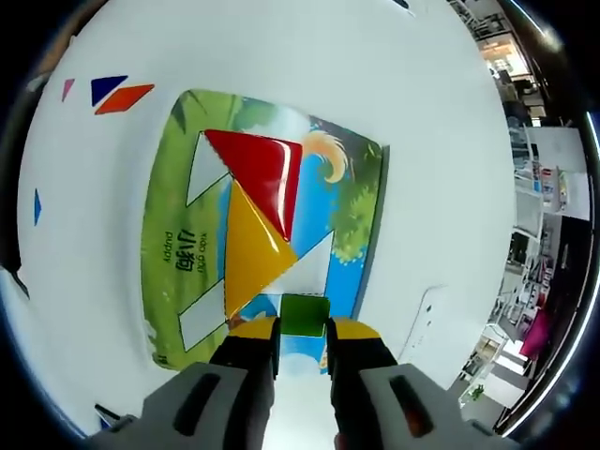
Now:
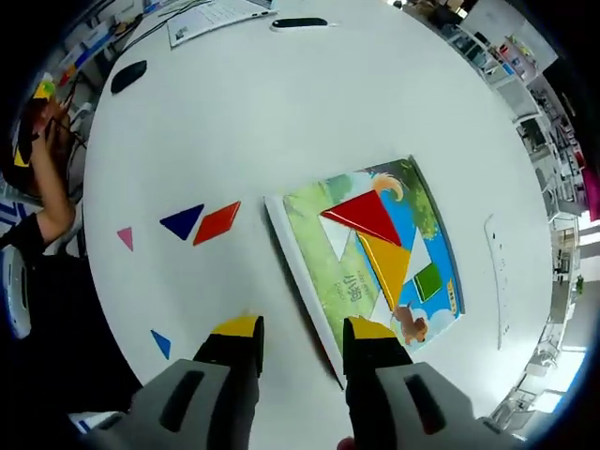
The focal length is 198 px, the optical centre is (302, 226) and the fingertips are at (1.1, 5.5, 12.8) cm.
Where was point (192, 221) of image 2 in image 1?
[109, 89]
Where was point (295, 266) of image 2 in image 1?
[137, 179]
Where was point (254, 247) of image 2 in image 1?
[129, 140]
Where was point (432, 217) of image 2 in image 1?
[365, 235]
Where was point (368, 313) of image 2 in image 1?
[193, 299]
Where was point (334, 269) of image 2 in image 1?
[175, 211]
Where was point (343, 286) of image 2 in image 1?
[175, 241]
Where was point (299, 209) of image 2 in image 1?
[186, 114]
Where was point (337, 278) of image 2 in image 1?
[173, 226]
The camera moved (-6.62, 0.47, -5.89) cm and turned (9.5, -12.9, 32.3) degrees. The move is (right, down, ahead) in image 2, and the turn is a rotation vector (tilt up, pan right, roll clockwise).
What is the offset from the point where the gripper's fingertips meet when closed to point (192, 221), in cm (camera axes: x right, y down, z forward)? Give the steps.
In image 1: (109, 89)
Lens distortion: too large to triangulate
Depth by eye ≈ 18.1 cm
Right of the camera ≈ -11.3 cm
Down from the camera ≈ -0.5 cm
Offset = (right, down, depth) - fingertips = (-11.3, -0.5, 18.1) - (1.1, 5.5, 12.8) = (-12.4, -6.0, 5.3) cm
Between the fingers? no
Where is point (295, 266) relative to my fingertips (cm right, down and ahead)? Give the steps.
In image 1: (137, 179)
Lens distortion: too large to triangulate
Depth by eye ≈ 16.1 cm
Right of the camera = (x - centre x) * depth / focal length = (295 - 302) * 16.1 / 198 = -0.6 cm
Down from the camera = (y - centre y) * depth / focal length = (266 - 226) * 16.1 / 198 = 3.3 cm
Offset = (right, down, depth) - fingertips = (-0.6, 3.3, 16.1) - (1.1, 5.5, 12.8) = (-1.7, -2.2, 3.3) cm
Between the fingers? no
